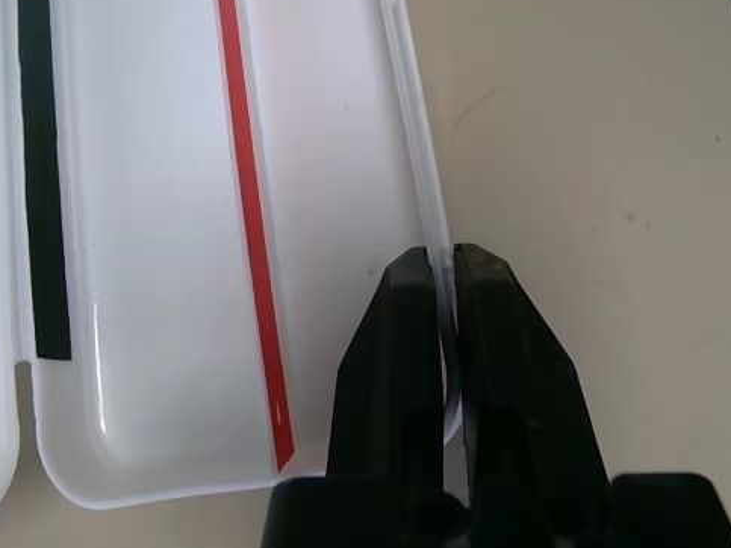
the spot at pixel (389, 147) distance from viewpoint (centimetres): 13.0
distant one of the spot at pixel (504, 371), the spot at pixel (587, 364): spot at pixel (587, 364)
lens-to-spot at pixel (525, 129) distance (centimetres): 13.0
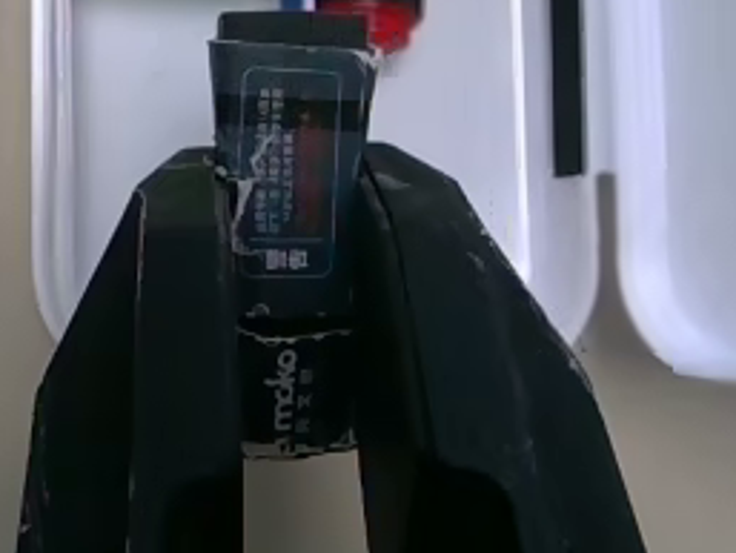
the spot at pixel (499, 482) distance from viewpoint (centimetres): 8.0
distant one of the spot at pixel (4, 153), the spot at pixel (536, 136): spot at pixel (536, 136)
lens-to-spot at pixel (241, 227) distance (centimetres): 10.5
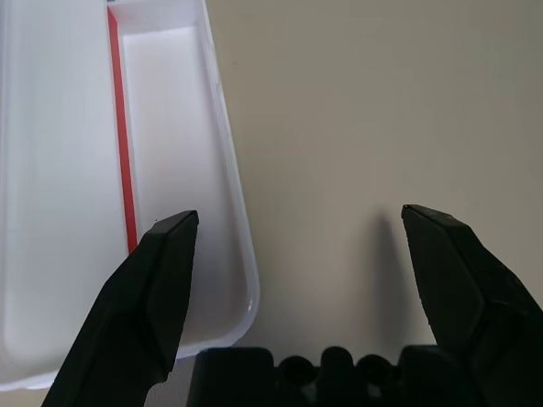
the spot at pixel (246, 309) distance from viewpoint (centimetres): 12.3
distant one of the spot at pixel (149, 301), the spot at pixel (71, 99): spot at pixel (71, 99)
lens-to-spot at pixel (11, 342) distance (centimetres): 11.1
